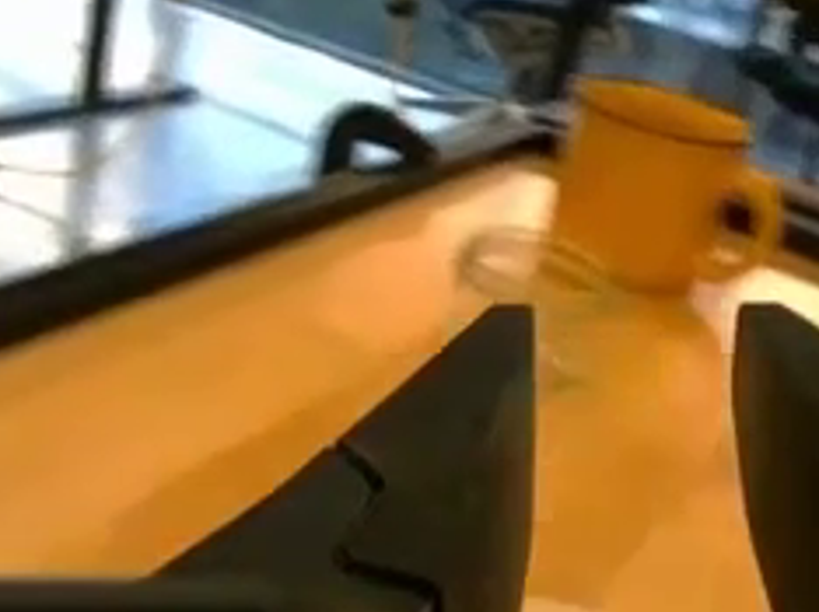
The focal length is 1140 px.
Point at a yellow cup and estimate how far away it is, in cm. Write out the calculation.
Pixel: (656, 166)
Edges: (562, 168), (783, 221)
Apparent size = sqrt((783 - 562)**2 + (221 - 168)**2) = 227 px
Actual size ~ 12.8 cm
Distance from the camera = focal length * actual size / apparent size = 1140 * 12.8 / 227 = 64.3 cm
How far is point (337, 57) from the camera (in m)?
4.000
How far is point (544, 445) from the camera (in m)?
0.468
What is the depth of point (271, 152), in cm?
328.4
